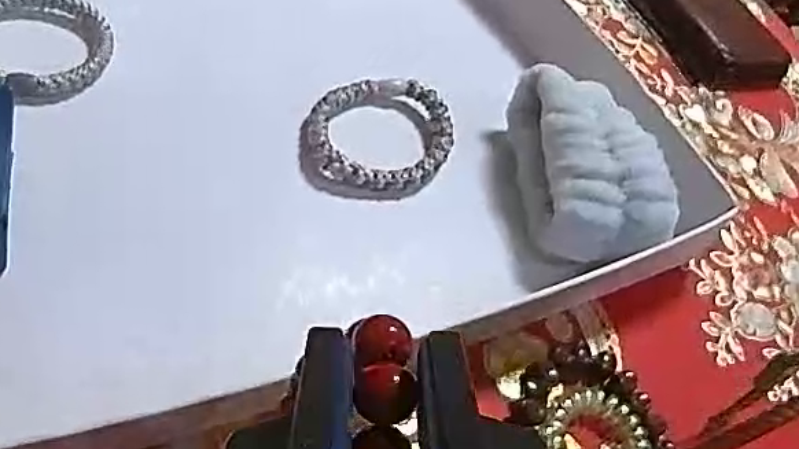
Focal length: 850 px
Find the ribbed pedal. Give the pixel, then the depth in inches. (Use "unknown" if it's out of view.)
unknown

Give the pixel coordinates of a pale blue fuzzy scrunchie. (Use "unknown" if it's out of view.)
(589, 168)

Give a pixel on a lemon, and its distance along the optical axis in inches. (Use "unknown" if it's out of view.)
unknown

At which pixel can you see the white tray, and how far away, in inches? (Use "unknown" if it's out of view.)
(143, 305), 9 inches

